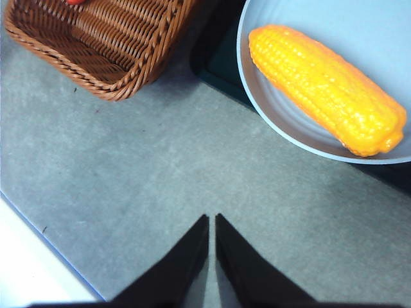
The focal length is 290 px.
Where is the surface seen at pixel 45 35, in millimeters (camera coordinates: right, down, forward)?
(-173, -124, 305)

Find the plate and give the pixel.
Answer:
(367, 25)

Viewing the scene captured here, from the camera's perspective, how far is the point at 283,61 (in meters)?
0.215

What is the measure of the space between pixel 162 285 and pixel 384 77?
9.12 inches

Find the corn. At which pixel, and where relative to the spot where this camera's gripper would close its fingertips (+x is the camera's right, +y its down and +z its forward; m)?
(328, 89), offset (0.079, -0.073, 0.075)

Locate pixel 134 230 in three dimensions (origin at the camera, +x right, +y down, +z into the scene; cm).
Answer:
(-7.4, 7.6, 28.2)

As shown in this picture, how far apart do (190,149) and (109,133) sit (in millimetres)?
96

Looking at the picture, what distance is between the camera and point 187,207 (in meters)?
0.267

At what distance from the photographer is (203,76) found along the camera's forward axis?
0.279 m

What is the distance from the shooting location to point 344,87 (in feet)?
0.640

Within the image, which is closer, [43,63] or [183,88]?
[183,88]

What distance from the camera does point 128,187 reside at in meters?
0.292

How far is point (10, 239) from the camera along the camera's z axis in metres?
0.334

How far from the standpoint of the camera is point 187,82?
0.941ft

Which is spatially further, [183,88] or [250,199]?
[183,88]

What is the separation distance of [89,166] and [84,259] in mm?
95

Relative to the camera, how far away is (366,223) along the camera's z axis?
8.62 inches

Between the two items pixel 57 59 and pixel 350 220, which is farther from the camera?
pixel 57 59

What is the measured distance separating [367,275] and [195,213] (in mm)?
143
